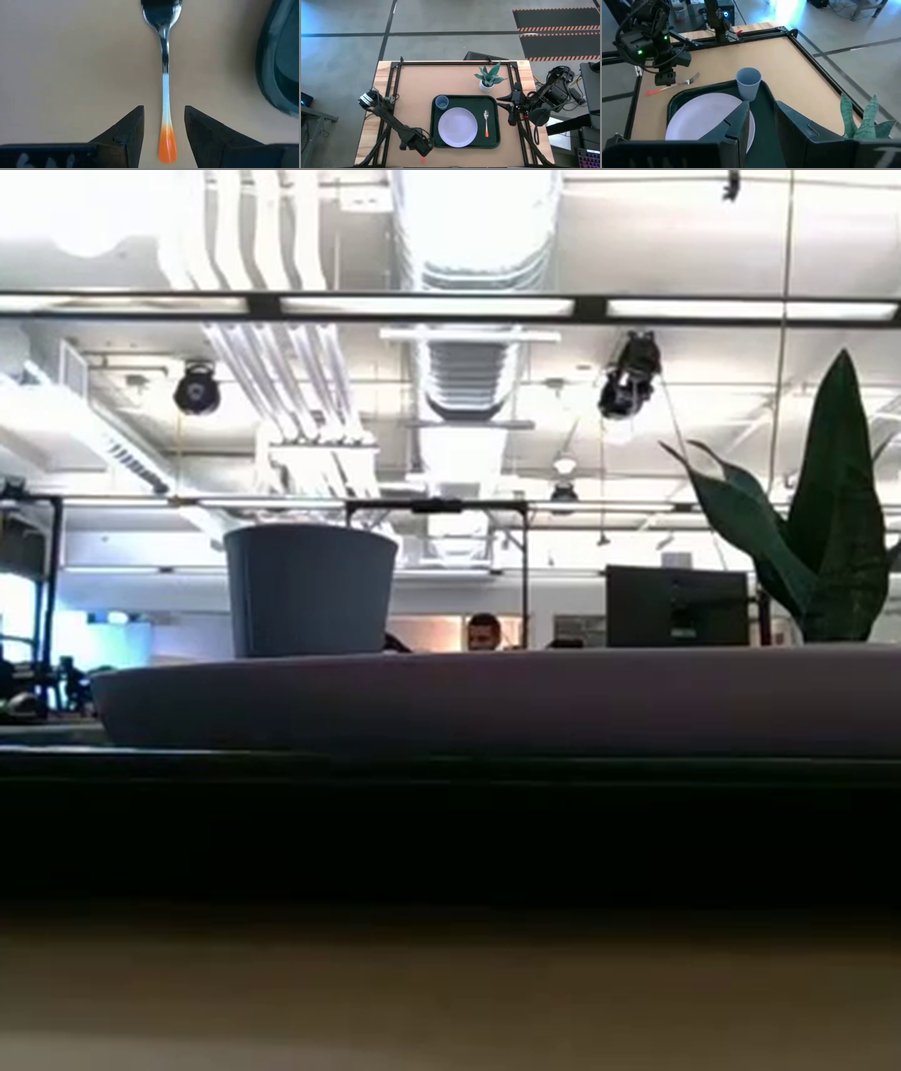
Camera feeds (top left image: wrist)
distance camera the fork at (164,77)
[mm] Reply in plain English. From where the picture was taken, the fork at (164,77) is about 142 millimeters away.
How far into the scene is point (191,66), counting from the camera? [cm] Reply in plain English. The camera is separated from point (191,66) by 13.8 centimeters.
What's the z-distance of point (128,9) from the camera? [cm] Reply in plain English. Measured from the camera, point (128,9) is 10.8 centimeters away.
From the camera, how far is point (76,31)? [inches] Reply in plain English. Relative to the camera, point (76,31) sits at a depth of 4.5 inches.
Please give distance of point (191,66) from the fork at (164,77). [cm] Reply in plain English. The actual distance between point (191,66) and the fork at (164,77) is close to 2.6 centimeters.
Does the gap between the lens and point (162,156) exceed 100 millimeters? Yes
